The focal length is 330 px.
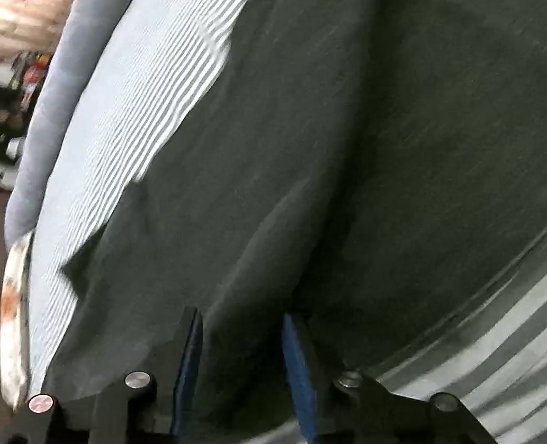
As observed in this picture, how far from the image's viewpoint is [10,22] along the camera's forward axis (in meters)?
1.95

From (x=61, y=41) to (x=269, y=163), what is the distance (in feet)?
3.45

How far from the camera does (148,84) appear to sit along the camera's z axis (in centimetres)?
32.7

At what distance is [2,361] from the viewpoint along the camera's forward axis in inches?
28.91

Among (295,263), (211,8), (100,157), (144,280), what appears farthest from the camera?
(100,157)

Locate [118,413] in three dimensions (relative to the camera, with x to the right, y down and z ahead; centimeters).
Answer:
(-3.4, 4.3, 5.8)

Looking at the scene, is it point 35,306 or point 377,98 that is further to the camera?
point 35,306

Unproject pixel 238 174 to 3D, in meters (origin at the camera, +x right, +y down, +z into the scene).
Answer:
(-0.017, -0.023, 0.156)

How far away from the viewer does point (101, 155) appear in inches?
15.81

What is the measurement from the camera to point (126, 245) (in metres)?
0.21

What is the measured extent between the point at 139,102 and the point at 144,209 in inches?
7.76

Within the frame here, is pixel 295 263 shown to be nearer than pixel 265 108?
Yes

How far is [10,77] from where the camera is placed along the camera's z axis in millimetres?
2252

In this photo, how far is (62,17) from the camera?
2224mm

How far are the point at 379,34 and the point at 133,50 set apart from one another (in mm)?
481

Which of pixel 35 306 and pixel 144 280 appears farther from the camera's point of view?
pixel 35 306

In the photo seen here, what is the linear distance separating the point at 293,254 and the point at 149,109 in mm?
261

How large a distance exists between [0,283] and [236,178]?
171.0 centimetres

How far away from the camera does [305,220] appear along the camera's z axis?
0.375 feet

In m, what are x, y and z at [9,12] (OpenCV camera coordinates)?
(-2.465, -2.111, 1.878)

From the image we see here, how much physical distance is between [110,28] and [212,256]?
94.0 centimetres

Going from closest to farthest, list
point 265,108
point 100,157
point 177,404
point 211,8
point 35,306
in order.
point 177,404 < point 265,108 < point 211,8 < point 100,157 < point 35,306

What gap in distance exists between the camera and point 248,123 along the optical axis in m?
0.16
